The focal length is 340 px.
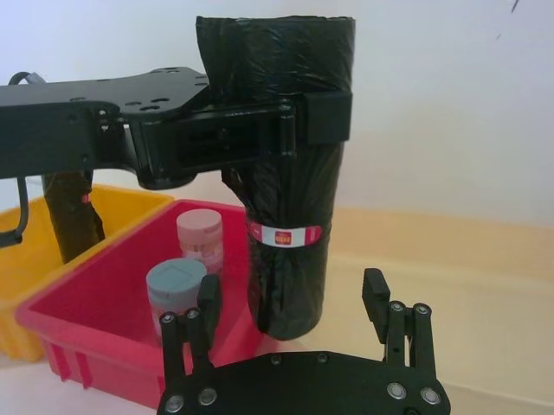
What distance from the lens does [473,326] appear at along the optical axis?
360 mm

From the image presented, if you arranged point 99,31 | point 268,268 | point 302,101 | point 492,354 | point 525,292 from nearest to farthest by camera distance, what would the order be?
point 302,101
point 268,268
point 492,354
point 525,292
point 99,31

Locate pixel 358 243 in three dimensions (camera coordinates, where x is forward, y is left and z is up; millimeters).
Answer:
(446, -105, -47)

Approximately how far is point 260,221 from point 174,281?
0.515 feet

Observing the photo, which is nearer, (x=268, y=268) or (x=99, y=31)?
(x=268, y=268)

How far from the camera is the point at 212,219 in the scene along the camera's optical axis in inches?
14.93

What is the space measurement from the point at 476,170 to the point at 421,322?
370 millimetres

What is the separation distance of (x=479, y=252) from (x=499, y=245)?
0.024m

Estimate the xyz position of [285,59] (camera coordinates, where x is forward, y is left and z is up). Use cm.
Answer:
(13.2, -0.3, 5.8)

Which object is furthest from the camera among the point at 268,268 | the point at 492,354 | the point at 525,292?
the point at 525,292

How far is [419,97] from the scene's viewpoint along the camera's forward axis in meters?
0.408

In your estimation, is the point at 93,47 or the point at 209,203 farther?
the point at 93,47

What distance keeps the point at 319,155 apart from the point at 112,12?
19.11 inches

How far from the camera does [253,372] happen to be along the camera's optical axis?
0.306 ft

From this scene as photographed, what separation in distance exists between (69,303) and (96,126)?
23.7 cm

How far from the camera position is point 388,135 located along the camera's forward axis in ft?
1.423

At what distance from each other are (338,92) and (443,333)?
0.313m

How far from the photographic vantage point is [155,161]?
0.387 ft

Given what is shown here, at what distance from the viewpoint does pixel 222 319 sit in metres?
0.353

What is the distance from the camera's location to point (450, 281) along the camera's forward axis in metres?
0.422

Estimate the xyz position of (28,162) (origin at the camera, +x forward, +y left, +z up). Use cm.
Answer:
(12.9, 9.6, 1.7)

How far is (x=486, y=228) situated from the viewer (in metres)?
0.409
